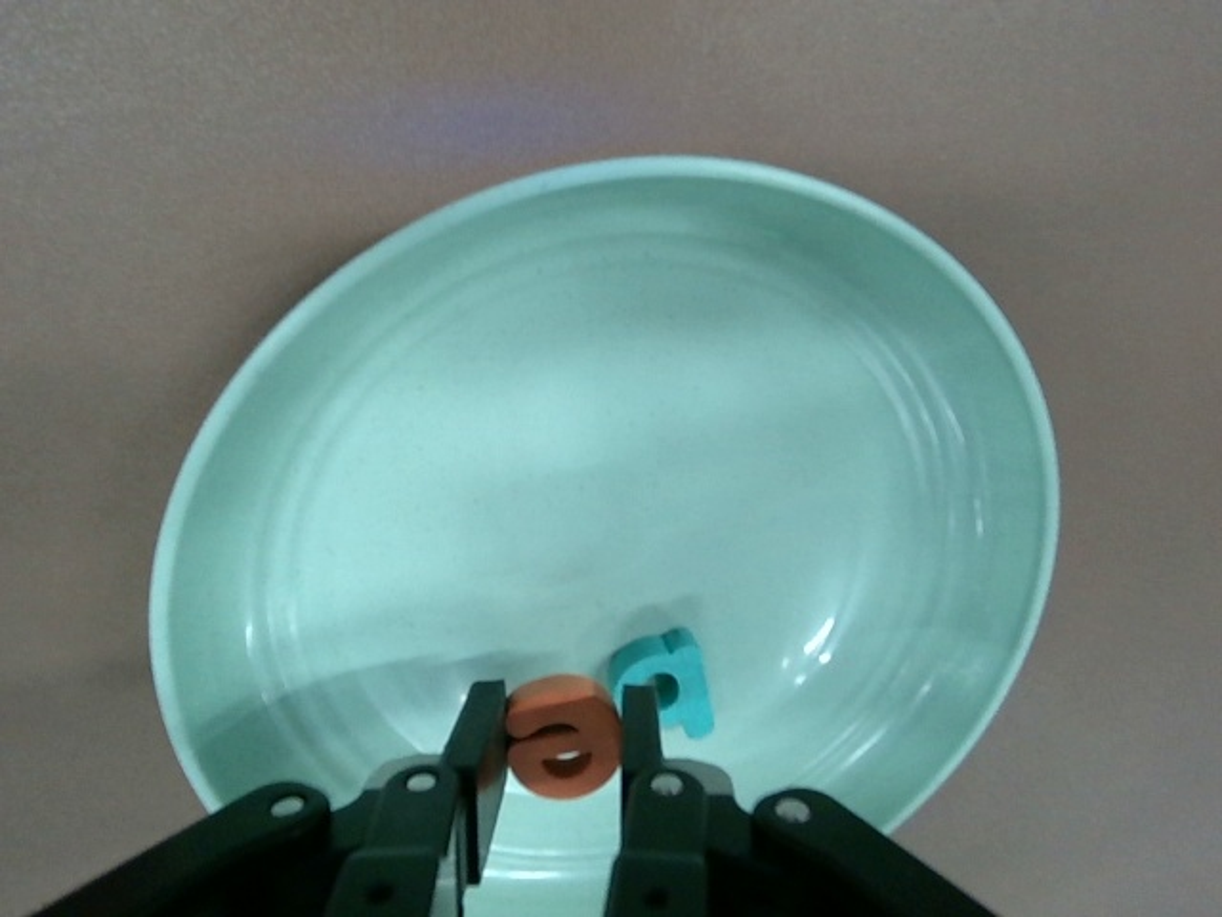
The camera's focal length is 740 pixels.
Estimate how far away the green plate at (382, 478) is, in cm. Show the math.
Real size: about 18.5 cm
Edge pixels: (180, 474), (1058, 504)
Size in the image = sqrt((1058 - 180)^2 + (504 - 474)^2) = 879 px
Depth = focal length * real size / size in the image = 740 * 18.5 / 879 = 15.6 cm
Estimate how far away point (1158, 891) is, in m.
0.296
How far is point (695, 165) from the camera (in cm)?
12.7
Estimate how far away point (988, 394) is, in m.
0.166
